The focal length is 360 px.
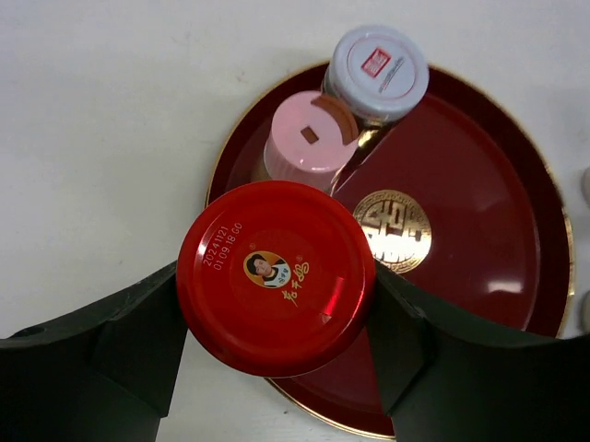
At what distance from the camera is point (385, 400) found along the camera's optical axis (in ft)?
0.372

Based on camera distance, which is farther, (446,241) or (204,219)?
(446,241)

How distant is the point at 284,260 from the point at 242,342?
28mm

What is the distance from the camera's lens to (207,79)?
0.304m

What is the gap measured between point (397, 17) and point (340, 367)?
328 millimetres

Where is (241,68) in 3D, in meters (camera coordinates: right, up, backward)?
(-0.041, 0.137, -0.311)

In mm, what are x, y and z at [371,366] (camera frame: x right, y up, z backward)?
(63, -107, -272)

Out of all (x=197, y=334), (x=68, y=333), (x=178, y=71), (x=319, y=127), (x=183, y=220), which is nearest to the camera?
(x=68, y=333)

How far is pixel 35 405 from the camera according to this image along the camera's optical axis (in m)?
0.059

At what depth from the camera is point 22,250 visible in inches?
10.05

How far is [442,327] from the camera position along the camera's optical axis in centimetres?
7.7

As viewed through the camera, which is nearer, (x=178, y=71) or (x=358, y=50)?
(x=358, y=50)

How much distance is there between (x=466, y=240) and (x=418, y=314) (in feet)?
0.822

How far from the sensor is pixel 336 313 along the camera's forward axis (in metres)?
0.111

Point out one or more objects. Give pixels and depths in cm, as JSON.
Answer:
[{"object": "round red tray", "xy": [478, 229], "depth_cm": 31.0}, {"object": "pink-capped shaker", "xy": [308, 144], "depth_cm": 18.5}, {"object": "red-lidded jar", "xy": [277, 266], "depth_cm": 11.5}, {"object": "silver-lidded jar", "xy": [379, 59], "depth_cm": 21.6}]

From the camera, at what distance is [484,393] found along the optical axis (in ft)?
0.189

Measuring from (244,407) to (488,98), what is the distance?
32.3 centimetres

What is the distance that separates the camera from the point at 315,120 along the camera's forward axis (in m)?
0.188
